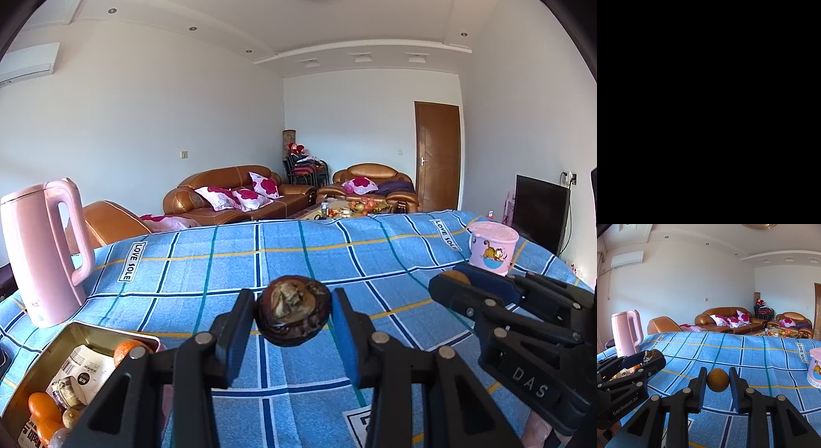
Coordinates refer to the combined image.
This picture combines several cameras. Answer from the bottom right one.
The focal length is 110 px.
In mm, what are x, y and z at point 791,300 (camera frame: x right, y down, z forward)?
(2935, -1365, 2821)

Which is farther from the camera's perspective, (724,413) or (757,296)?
(757,296)

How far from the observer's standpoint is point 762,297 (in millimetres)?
3774

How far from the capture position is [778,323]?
105.66 inches

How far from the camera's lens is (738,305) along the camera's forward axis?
11.508 ft

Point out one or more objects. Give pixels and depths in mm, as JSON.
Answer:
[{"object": "small round tan-brown fruit", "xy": [718, 380], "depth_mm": 103}]

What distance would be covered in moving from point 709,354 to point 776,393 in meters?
0.24

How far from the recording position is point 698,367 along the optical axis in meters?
0.30

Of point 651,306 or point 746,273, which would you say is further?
point 746,273

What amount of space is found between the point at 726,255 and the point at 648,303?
2877 millimetres

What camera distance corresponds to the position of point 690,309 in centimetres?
259.8

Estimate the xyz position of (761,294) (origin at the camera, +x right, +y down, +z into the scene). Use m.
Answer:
(2.159, -1.771, 3.782)

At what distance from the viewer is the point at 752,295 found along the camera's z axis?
390.1 centimetres

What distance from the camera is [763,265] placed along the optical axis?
3202mm

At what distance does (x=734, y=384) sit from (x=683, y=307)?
2.59 m

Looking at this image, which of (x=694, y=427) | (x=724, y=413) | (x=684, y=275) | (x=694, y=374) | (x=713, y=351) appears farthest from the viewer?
(x=684, y=275)

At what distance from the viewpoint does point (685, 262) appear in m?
2.21

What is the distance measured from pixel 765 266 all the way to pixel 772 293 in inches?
50.91
